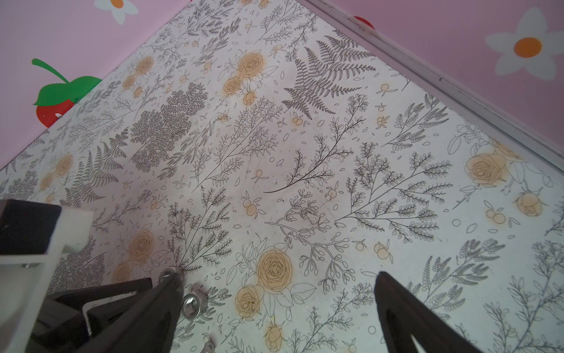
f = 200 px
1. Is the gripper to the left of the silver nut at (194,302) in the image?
No
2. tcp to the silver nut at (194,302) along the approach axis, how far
7.4 cm
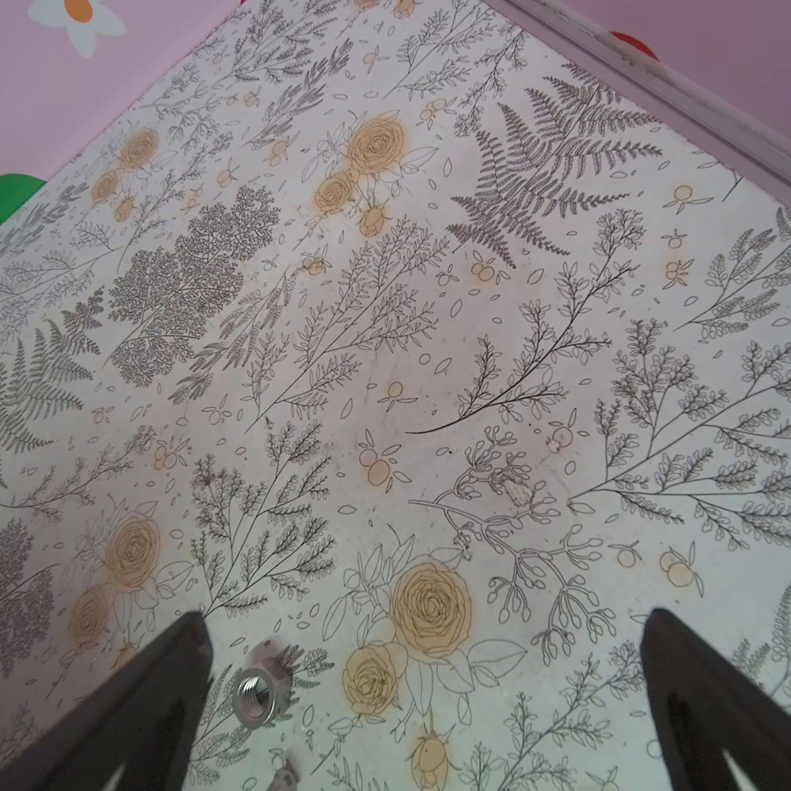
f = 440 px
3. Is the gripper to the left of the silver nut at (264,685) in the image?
No
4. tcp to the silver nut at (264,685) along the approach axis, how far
7.0 cm
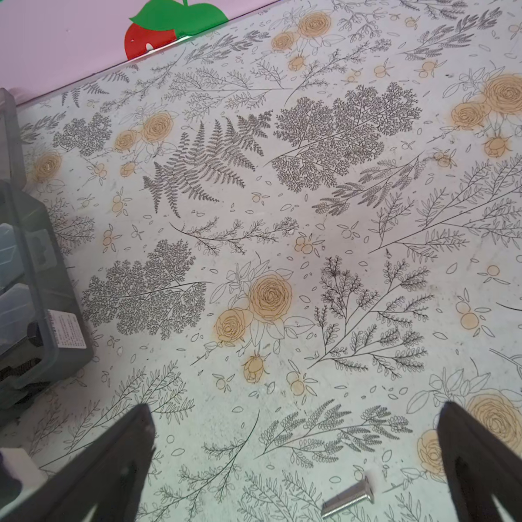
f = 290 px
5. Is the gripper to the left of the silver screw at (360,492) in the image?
Yes
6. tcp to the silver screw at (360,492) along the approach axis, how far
4.9 cm
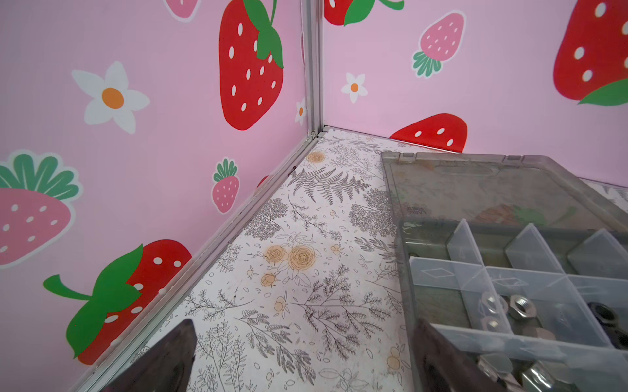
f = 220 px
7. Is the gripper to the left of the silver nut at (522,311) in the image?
Yes
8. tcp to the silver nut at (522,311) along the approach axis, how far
10.5 cm
